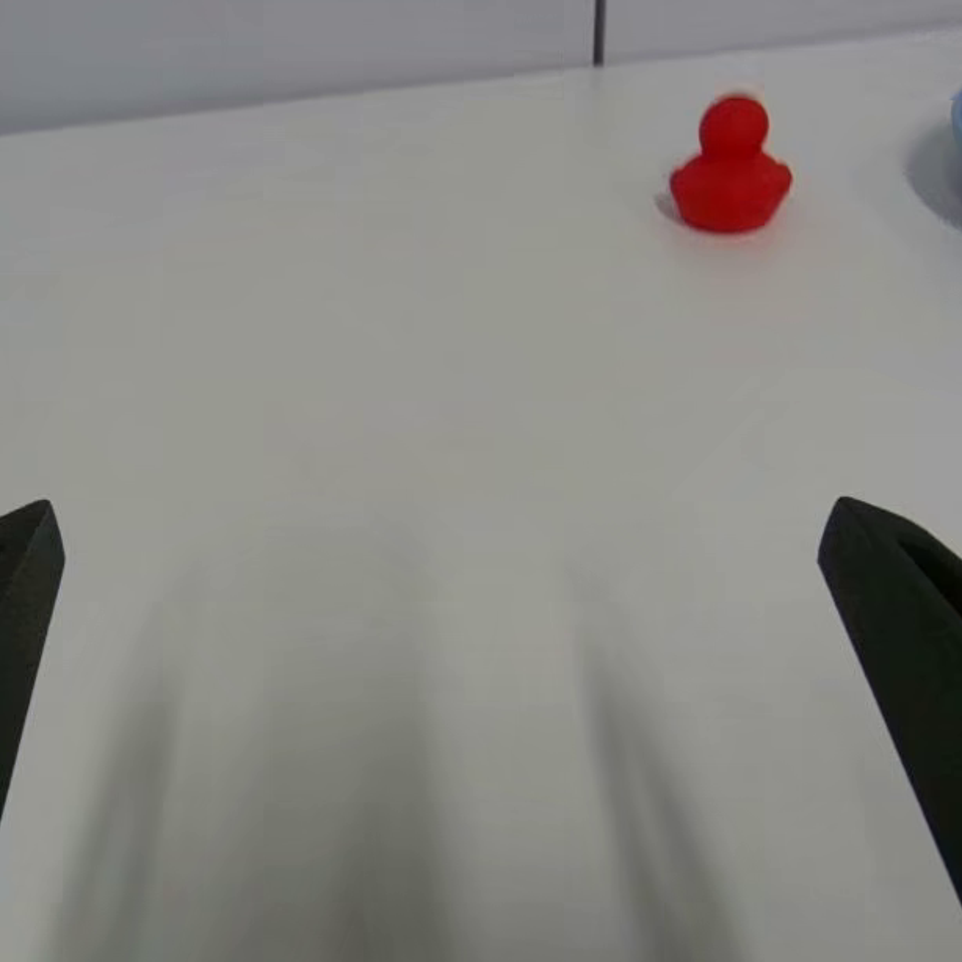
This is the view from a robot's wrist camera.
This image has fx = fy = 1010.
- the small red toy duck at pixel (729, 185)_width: 3.6 cm
